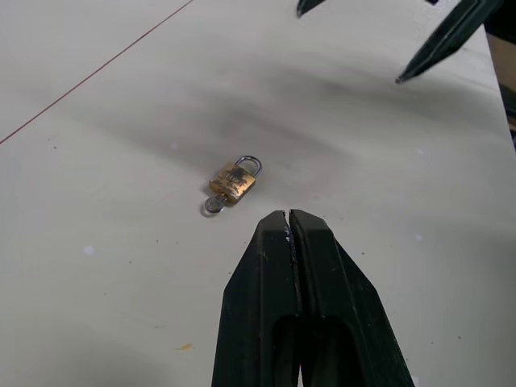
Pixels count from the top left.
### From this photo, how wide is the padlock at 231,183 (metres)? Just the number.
0.023

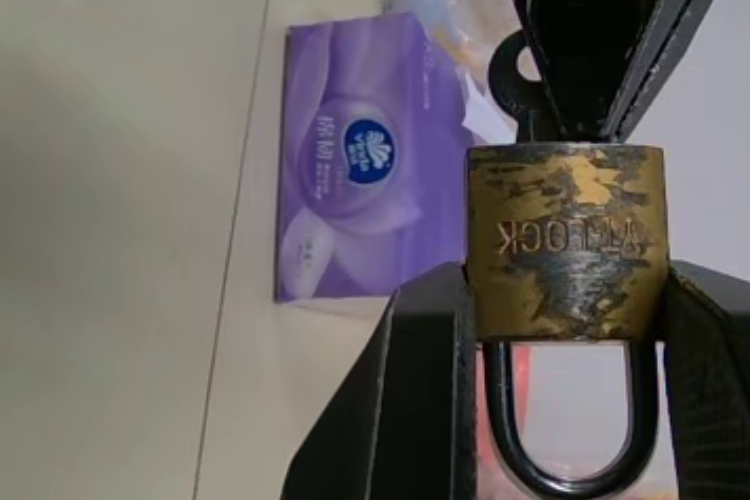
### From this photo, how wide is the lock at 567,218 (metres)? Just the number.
0.024

